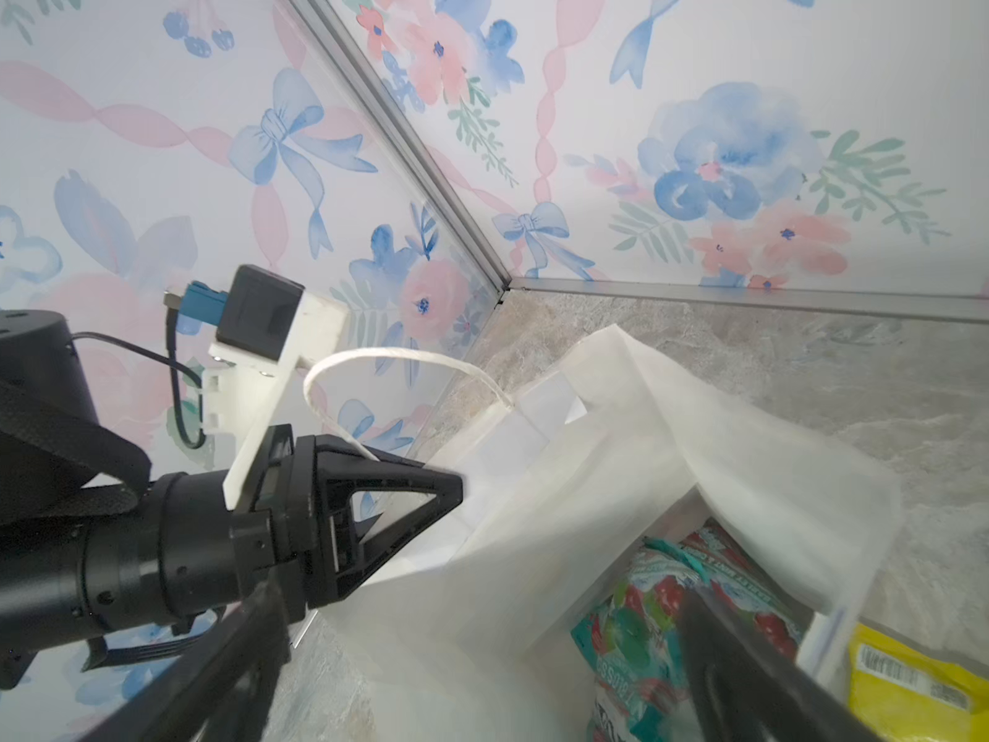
Relative to the bag located at (620, 452), is the yellow packet located at (920, 699) on the left or the right in the image? right
Which vertical direction in the image leads the gripper away from the yellow packet located at (920, 699)? up
Which way, up or down in the image, would the bag located at (620, 452) have to slide to end up at the yellow packet located at (920, 699)? down
